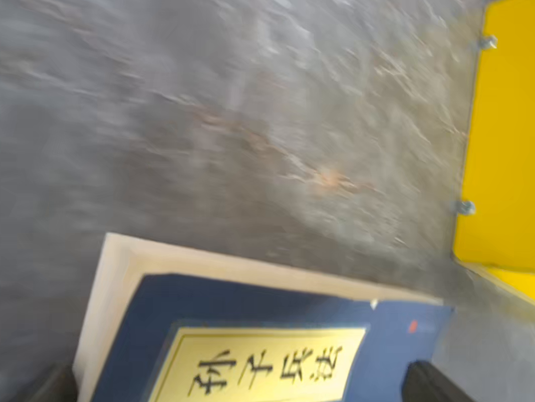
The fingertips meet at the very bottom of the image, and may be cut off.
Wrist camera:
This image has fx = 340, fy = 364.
> The yellow label at (230, 371) — how far ahead of the fingertips along the approach axis in cm? Reply in plain English.
About 0.8cm, forward only.
